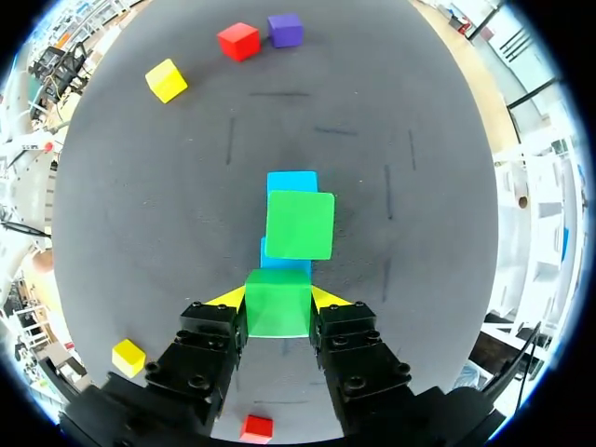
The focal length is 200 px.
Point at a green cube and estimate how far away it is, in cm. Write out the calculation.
Position in the image: (299, 216)
Endpoints: (298, 259), (301, 192)
Apparent size = sqrt((301 - 298)^2 + (259 - 192)^2) = 67 px
Actual size: about 3.0 cm
Depth = focal length * actual size / apparent size = 200 * 3.0 / 67 = 9.0 cm
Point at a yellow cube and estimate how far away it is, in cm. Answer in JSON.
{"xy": [166, 83], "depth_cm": 12.6}
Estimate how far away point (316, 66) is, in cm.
15.0
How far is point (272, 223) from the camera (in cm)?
8.6
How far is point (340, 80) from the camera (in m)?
0.150
